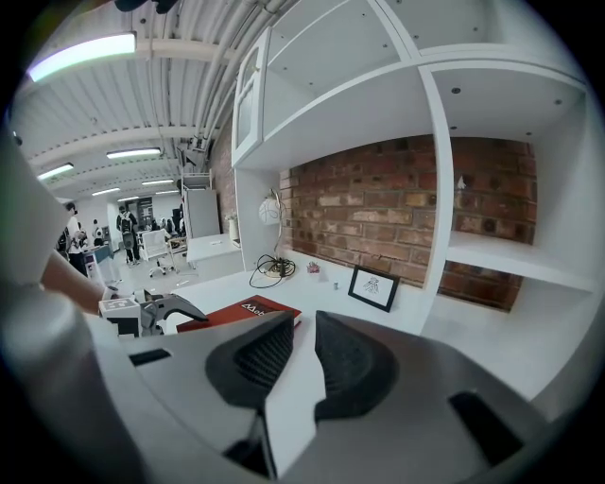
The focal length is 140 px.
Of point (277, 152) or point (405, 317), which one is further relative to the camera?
point (277, 152)

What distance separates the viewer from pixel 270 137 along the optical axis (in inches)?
13.61

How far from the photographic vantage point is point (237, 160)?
50.6cm

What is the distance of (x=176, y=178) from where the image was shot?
313.9 cm

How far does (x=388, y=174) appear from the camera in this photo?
41.0 cm

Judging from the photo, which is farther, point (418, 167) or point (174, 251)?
point (174, 251)

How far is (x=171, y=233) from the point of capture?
3.314 metres

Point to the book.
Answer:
(240, 309)

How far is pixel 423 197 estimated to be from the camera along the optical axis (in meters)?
0.348

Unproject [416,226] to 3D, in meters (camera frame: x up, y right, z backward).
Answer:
(0.047, 0.349, -0.379)

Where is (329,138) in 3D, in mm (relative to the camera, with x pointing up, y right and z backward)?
(301, 73, -363)

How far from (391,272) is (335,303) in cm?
23.2

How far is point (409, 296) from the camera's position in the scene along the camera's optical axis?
0.355m

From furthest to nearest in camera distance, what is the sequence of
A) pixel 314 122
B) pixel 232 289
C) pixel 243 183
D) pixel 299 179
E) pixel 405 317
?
pixel 299 179, pixel 243 183, pixel 232 289, pixel 405 317, pixel 314 122

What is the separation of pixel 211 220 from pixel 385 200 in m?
2.792

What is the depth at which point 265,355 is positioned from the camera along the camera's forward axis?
72mm

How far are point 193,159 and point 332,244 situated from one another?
4141mm

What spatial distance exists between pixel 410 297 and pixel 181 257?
13.592 feet
